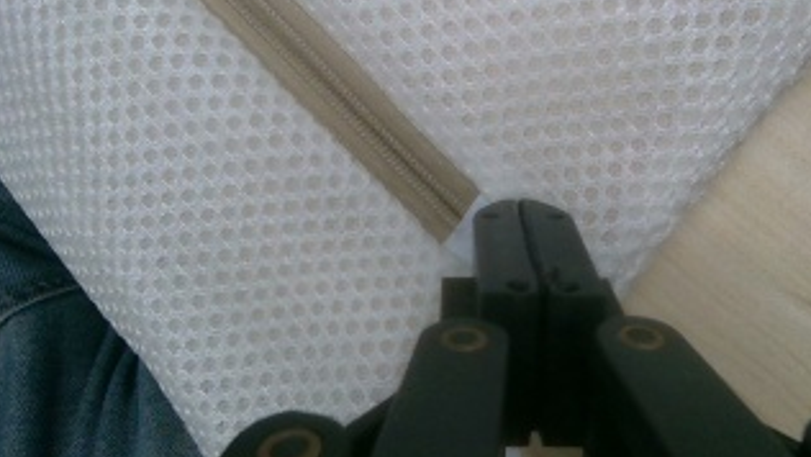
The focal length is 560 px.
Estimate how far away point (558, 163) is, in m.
0.111
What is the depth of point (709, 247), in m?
0.106
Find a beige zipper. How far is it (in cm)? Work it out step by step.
Location: (296, 47)
Opposite edges: (283, 86), (331, 39)
Span in the image = √((331 - 283)² + (86 - 39)²) = 67 px
Actual span ≈ 1.4 cm
Depth = focal length · actual span / span in the image = 560 · 1.4 / 67 = 11.7 cm
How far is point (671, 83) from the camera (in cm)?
10.7
